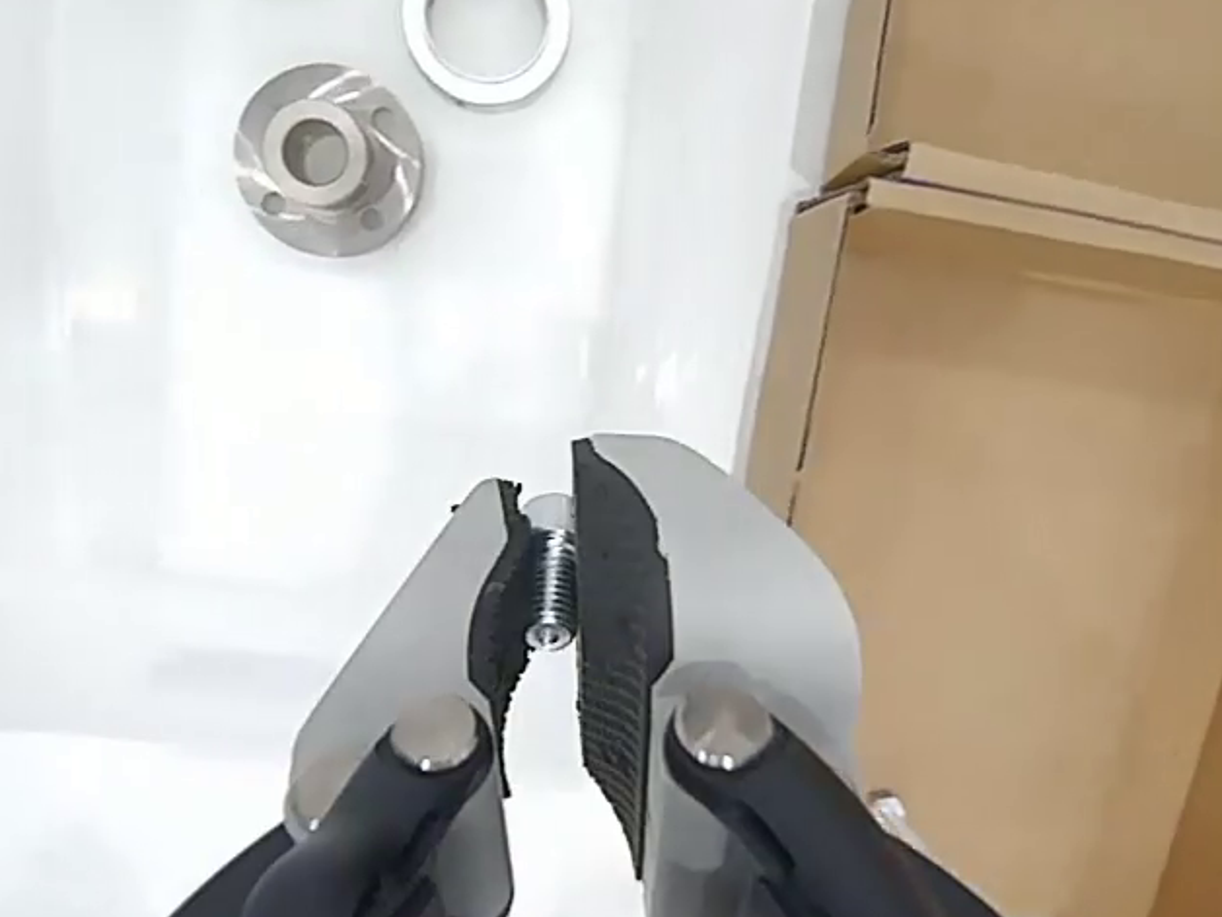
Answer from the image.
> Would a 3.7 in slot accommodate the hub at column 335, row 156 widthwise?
yes
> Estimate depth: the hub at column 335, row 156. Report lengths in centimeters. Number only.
27.8
